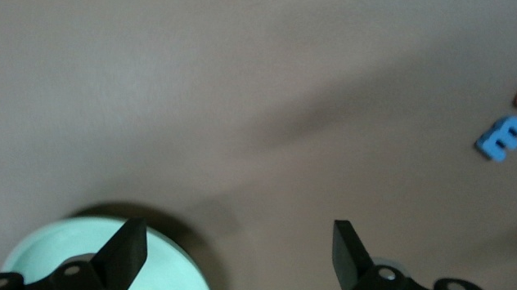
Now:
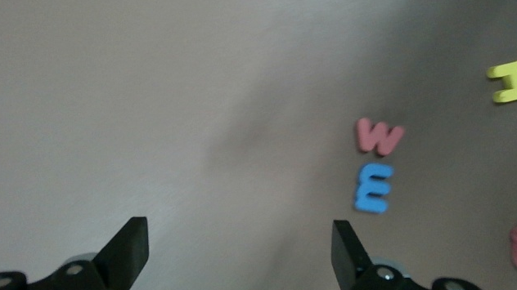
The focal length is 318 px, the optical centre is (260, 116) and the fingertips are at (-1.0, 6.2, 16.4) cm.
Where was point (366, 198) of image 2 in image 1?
[495, 143]
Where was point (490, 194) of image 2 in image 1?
out of view
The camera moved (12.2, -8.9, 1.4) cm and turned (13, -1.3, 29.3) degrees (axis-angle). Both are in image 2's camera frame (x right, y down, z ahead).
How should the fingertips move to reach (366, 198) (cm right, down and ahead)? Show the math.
In image 1: (495, 143)
Lens distortion: small
With the camera's turn undone = (495, 143) rotated by (-13, 1.3, -29.3) degrees = (507, 90)
Shift in x = 507 - 366 = 141 px
Pixels from centre = 507 - 260 = 247 px
Depth = (focal length · move right - pixels from centre · move ahead) / shift = (318 · 12.2 - 247 · 1.4) / 141 = (3879.6 - 345.8) / 141 = 3533.8 / 141 = 25.1 cm
Right of the camera = (x - centre x) · depth / focal length = (366 - 260) · 25.1 / 318 = 8.4 cm
Down from the camera = (y - centre y) · depth / focal length = (198 - 116) · 25.1 / 318 = 6.5 cm
From the fingertips = (right, down, depth) - fingertips = (8.4, 6.5, 25.1) - (-1.0, 6.2, 16.4) = (9.4, 0.3, 8.7) cm
Would the fingertips close on that exact spot? no
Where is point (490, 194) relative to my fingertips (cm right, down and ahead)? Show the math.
In image 1: out of view, so can't triangulate
Depth ≈ 25.2 cm
Right of the camera ≈ 18.5 cm
Down from the camera ≈ 6.2 cm
From the fingertips = (right, down, depth) - fingertips = (18.5, 6.2, 25.2) - (-1.0, 6.2, 16.4) = (19.5, 0.0, 8.8) cm
Would the fingertips close on that exact spot? no
